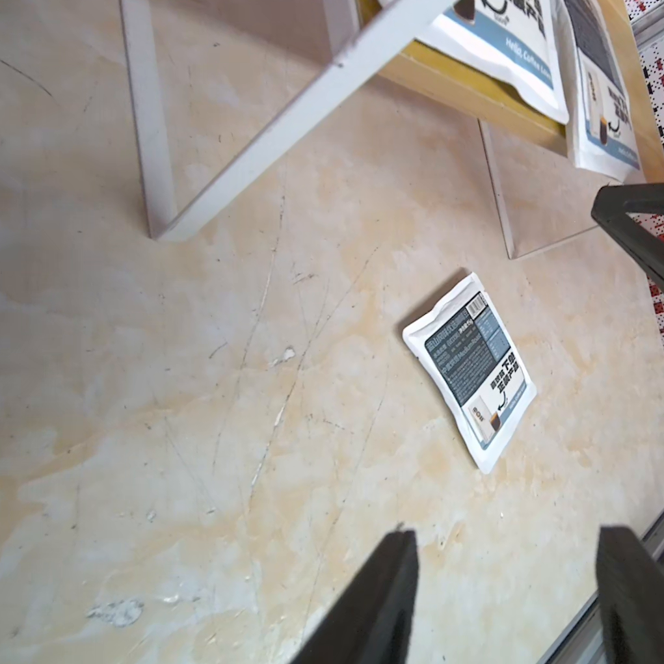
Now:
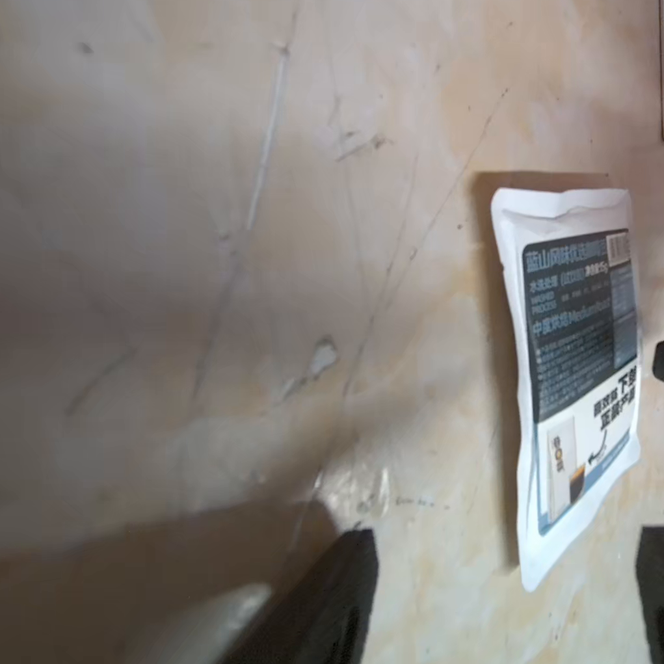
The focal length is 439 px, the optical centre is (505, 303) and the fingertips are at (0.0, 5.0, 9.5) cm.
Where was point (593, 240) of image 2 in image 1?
[458, 314]
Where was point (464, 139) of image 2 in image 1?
[353, 271]
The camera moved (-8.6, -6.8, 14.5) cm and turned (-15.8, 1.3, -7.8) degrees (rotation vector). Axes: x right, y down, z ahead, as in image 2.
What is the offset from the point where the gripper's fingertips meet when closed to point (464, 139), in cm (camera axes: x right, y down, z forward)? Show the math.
In image 1: (353, 271)
Lens distortion: small
Without the rotation = (353, 271) rotated by (15.8, -1.3, 7.8) degrees = (346, 120)
Parallax in x = 346 - 464 = -118 px
Pixels from centre = 346 - 505 = -159 px
Depth = (focal length * move right - pixels from centre * move ahead) / parallax = (439 * (-8.6) - (-159) * 14.5) / (-118) = (-3775.4 - (-2305.5)) / (-118) = -1469.9 / (-118) = 12.5 cm
Right of the camera ≈ -1.2 cm
Down from the camera ≈ -4.4 cm
From the fingertips = (right, down, depth) - fingertips = (-1.2, -4.4, 12.5) - (0.0, 5.0, 9.5) = (-1.2, -9.4, 3.0) cm
Would closing now pinch that exact spot? no
